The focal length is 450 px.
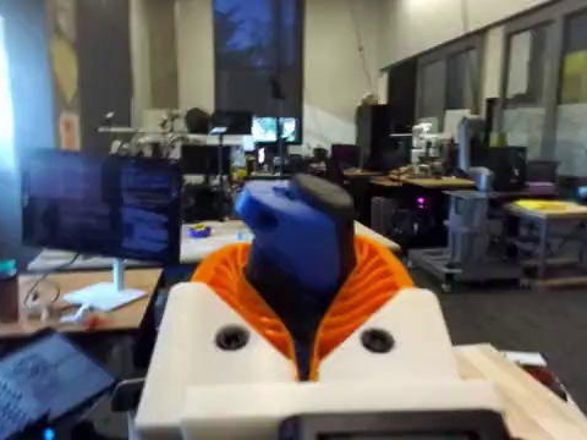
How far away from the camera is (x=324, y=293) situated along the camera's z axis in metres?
0.156

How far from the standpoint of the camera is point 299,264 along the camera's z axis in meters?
0.155

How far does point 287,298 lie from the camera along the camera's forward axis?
0.159 metres

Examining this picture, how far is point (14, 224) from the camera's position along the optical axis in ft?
9.211

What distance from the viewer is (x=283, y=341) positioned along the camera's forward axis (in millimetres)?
136

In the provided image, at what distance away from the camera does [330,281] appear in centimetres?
15.4
